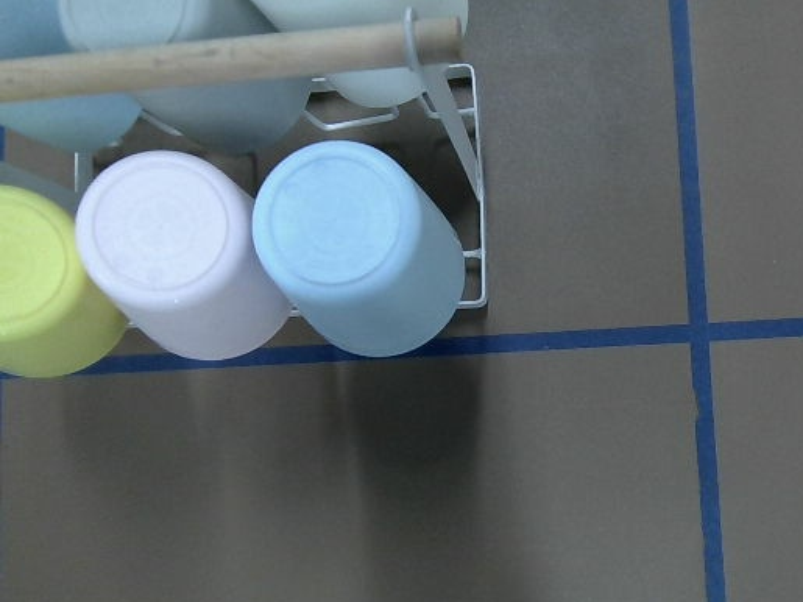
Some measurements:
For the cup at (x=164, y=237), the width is 5.8 centimetres.
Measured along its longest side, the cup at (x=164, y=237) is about 8.7 centimetres.
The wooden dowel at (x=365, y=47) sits 22.5 centimetres from the camera.
